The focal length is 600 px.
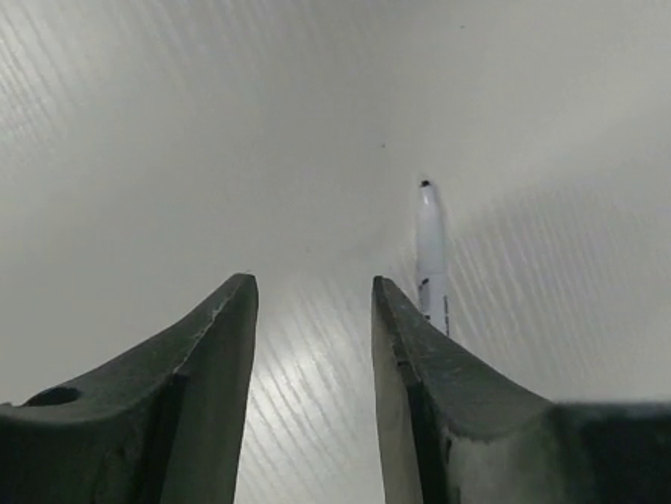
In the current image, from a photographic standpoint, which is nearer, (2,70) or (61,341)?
(2,70)

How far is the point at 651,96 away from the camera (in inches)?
7.90

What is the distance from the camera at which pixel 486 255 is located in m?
0.21

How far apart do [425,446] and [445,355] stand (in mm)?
37

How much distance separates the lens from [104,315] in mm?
203

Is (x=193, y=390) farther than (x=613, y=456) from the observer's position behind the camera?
Yes

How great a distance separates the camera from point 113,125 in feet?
0.62

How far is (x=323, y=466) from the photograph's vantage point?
8.74 inches

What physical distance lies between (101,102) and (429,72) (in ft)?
0.35

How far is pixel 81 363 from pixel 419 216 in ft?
0.41

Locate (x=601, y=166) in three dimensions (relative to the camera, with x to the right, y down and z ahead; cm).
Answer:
(9.3, -3.0, 20.5)

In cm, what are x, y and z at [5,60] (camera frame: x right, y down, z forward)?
(-10.3, -6.0, 18.2)

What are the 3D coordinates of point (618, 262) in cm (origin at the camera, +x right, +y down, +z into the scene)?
(10.2, 0.4, 21.3)

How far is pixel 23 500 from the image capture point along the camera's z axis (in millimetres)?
47

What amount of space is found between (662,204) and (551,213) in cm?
4.1

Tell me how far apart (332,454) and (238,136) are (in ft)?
0.39

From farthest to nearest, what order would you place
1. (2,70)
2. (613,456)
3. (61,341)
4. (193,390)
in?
(61,341) → (2,70) → (193,390) → (613,456)

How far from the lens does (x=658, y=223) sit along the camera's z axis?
21.1cm

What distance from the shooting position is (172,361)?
0.10 metres

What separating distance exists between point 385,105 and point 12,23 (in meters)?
0.12

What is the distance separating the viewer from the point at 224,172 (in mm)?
195

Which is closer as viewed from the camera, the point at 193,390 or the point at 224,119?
the point at 193,390

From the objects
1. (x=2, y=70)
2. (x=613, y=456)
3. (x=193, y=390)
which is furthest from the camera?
(x=2, y=70)
